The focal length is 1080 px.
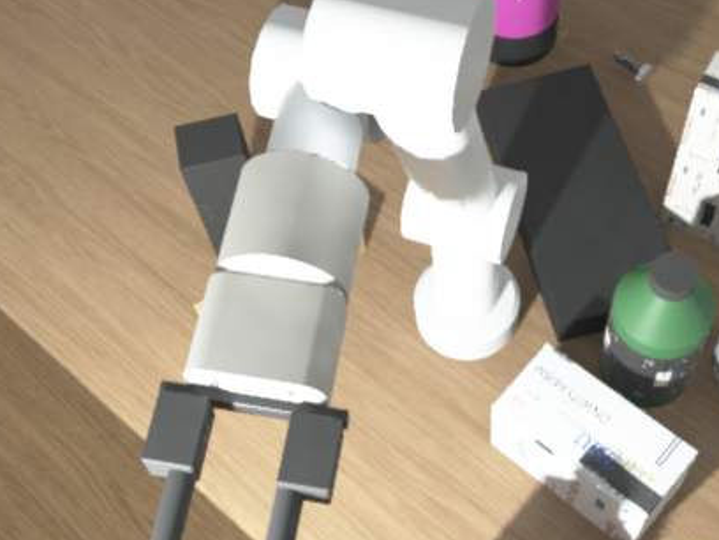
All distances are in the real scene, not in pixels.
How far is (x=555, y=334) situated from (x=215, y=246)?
0.270 meters

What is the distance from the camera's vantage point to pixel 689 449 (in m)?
0.711

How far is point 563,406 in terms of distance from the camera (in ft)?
2.405

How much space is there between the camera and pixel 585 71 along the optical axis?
3.013ft

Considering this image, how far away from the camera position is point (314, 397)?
47.9 centimetres

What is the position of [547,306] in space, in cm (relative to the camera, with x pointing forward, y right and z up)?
(84.3, 14.6, -2.8)

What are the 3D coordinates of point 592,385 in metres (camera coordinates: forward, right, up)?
(0.738, 0.159, -0.079)

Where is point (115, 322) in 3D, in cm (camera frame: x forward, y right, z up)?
(88.5, -20.1, -4.3)

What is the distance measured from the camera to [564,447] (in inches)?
28.32

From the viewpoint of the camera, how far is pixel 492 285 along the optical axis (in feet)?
2.564

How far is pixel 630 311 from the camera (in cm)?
71.9

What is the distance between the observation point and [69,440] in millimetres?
1726

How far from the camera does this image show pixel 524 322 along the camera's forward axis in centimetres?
84.9
